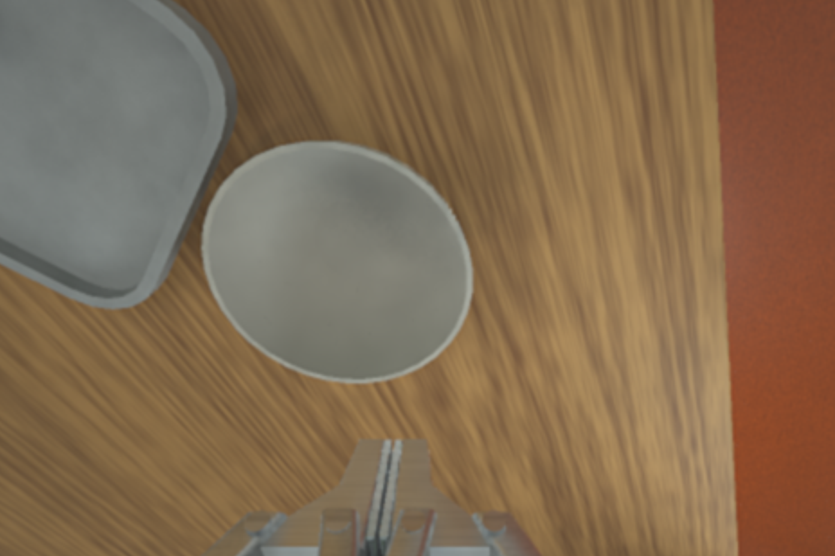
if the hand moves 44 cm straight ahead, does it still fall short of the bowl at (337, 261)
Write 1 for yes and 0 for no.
0
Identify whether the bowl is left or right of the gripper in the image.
Left
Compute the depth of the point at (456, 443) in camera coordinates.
Approximately 39.9 cm
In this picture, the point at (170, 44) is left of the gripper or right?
Left
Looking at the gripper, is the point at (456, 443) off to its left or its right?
Right
